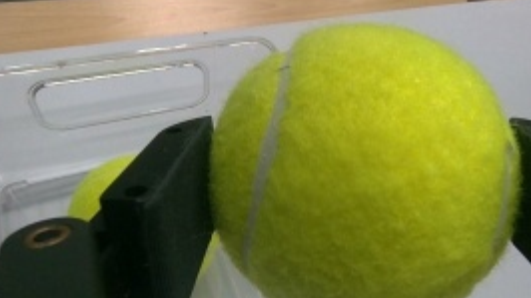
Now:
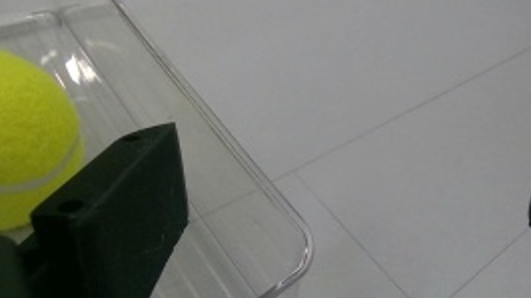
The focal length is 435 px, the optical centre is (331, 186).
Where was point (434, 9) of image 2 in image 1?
out of view
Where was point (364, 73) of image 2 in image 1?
hidden
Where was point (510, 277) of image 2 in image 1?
out of view
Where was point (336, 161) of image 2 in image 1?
out of view
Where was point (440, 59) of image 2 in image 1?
out of view
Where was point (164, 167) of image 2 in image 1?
on the gripper
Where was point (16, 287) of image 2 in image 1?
on the gripper
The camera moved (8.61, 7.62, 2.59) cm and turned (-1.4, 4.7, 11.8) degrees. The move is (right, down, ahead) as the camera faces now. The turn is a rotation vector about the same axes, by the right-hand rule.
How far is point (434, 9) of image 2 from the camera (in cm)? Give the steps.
Match in image 1: out of view, so can't triangulate
Depth: about 32.9 cm
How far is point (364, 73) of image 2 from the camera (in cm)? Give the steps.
Match in image 1: hidden, so can't triangulate
Depth: about 26.9 cm
